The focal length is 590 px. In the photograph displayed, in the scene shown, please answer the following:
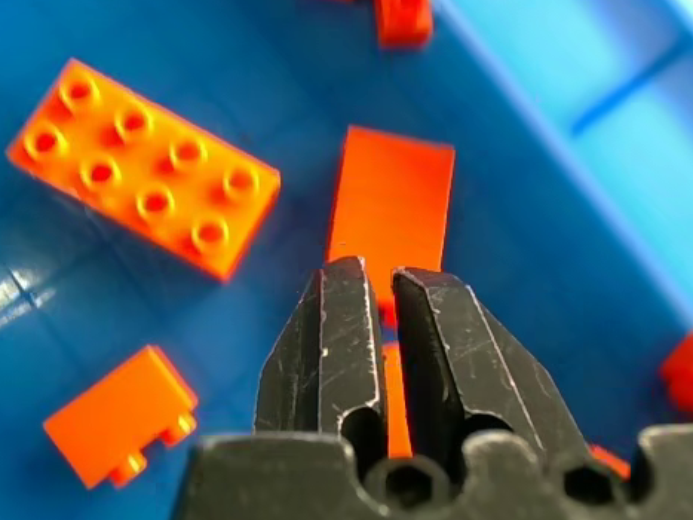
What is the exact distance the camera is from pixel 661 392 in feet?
0.555

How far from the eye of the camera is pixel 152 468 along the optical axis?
0.145 meters

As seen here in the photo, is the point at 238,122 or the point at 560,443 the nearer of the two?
the point at 560,443

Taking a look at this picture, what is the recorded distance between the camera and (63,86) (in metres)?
0.141

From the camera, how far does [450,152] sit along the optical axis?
0.157m

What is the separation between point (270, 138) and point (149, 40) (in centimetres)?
4.6

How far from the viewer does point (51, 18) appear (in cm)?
16.6

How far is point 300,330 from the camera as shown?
0.079 meters

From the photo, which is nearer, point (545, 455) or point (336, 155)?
point (545, 455)

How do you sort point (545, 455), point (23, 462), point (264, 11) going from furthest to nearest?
point (264, 11) > point (23, 462) > point (545, 455)

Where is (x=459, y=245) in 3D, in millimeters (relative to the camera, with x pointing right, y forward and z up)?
(32, 167, 4)

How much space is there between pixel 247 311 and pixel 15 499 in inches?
2.85

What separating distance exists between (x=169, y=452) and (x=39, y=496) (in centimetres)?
3.3

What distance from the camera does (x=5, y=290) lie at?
151 millimetres

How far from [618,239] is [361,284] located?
0.118m

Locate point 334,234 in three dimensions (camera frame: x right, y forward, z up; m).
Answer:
(-0.003, 0.147, 0.006)

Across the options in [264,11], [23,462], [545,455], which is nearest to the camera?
[545,455]

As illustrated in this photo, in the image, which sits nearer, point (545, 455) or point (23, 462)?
point (545, 455)

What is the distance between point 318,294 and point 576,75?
125 mm

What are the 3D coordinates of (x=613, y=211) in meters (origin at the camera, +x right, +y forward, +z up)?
(0.080, 0.176, 0.014)

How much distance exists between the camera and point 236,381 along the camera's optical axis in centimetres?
15.2

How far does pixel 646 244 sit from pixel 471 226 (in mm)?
55

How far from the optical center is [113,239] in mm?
156
